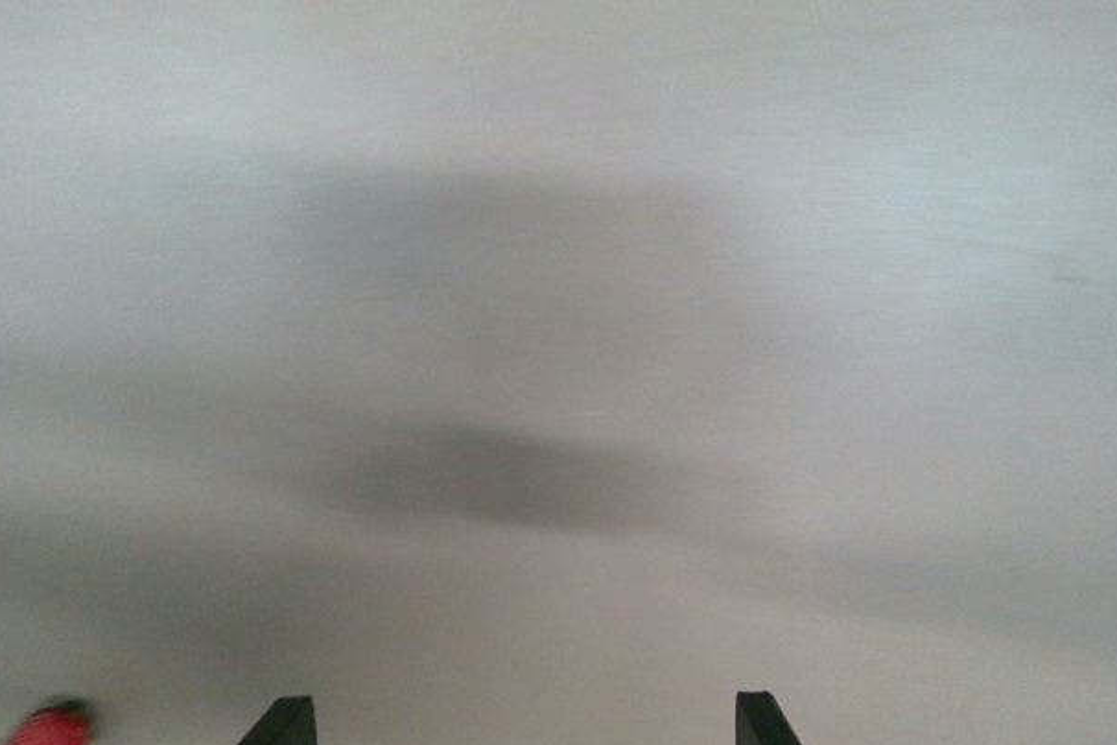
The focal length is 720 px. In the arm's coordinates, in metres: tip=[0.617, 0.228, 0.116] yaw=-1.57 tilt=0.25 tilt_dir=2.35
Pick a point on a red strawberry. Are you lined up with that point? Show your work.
Red strawberry: at (50, 736)
Where the gripper would land: (600, 509)
Gap right in the picture ≈ -0.260 m
Gap up in the picture ≈ -0.124 m
Picture right, in the arm's axes = (cos(yaw), sin(yaw)) = (cos(-1.57), sin(-1.57)) = (0.001, -1.000)
Picture up, in the arm's axes = (-sin(yaw), cos(yaw)) = (1.000, 0.001)
Move = gap right · picture right + gap up · picture up = -0.260 · (0.001, -1.000) + (-0.124) · (1.000, 0.001) = (-0.124, 0.260) m
New position = tip + move = (0.617, 0.228) + (-0.124, 0.260) = (0.493, 0.488) m
Distance to move = √((-0.124)² + 0.260²) = 0.288 m
Lined up (within 0.02 m)? 0.288 ≥ 0.02, so no
